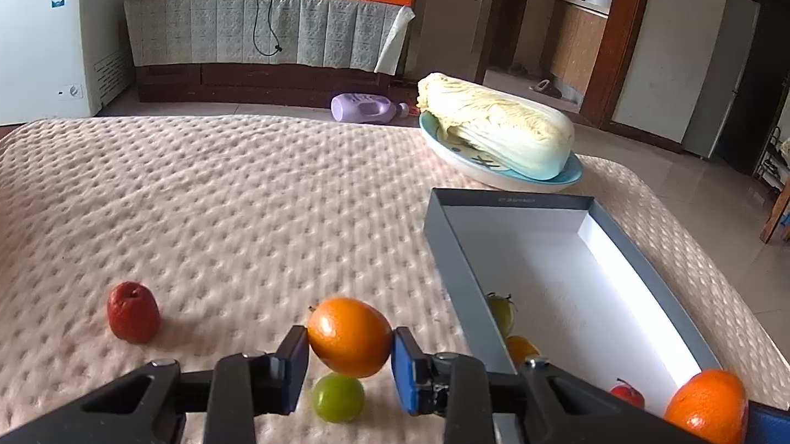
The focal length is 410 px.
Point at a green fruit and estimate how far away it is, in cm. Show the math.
Pixel: (338, 396)
Opposite edges: (312, 398), (365, 398)
Apparent span = 365 - 312 = 53 px
True span ~ 2.6 cm
Depth = focal length * true span / apparent span = 410 * 2.6 / 53 = 20.1 cm
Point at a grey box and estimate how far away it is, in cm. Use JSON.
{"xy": [467, 292], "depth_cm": 24.6}
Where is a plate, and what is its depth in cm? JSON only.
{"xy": [574, 173], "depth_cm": 41.4}
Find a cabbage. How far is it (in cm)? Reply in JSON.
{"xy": [500, 133], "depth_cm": 41.3}
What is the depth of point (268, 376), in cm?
10.2
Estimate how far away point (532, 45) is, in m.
3.009
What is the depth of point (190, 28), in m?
1.461
